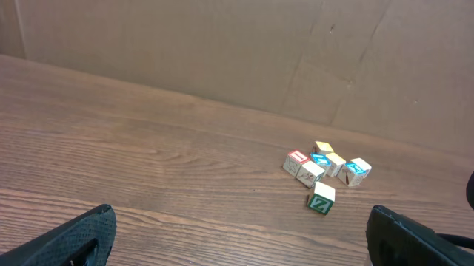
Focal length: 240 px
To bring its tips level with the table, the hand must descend 0.168 meters.
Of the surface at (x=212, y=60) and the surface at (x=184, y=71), the surface at (x=212, y=60) is higher.
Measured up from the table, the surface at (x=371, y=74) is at 0.155 meters.
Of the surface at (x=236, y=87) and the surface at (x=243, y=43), the surface at (x=236, y=87) is lower.
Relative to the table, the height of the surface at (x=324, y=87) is 0.096 meters.
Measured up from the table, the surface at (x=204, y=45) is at 0.124 meters.
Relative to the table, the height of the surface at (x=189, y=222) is 0.000 meters.
